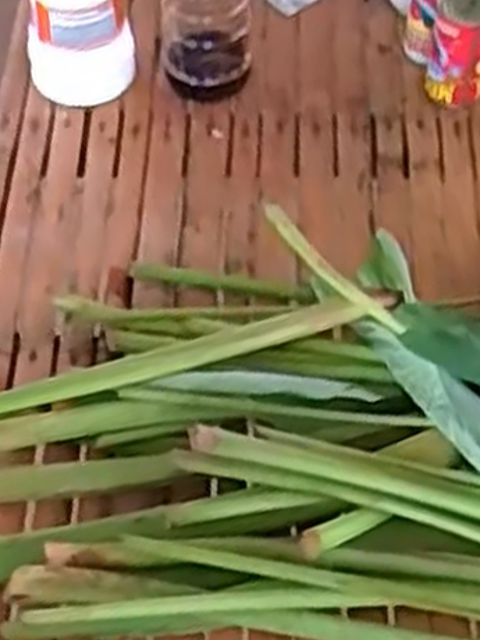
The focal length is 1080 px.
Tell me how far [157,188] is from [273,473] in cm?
34.1

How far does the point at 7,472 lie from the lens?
2.437 feet

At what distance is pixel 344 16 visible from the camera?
109.5 centimetres

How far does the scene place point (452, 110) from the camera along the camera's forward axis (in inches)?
39.15

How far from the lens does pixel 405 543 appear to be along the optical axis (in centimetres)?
70.1

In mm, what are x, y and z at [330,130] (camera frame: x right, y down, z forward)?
(80, -165, 994)

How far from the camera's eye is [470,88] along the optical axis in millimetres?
988

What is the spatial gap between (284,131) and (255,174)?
0.155ft

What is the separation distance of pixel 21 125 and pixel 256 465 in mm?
437

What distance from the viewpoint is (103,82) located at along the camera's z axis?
1026mm

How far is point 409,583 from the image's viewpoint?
675 millimetres

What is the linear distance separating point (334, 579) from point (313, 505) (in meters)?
0.054

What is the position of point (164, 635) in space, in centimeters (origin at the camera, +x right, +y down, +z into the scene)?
(-4.9, 20.5, 68.7)

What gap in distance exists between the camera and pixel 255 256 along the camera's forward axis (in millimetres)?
902

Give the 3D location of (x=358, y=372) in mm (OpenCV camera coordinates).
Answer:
(86, 39, 791)

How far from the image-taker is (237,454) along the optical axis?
2.342 ft
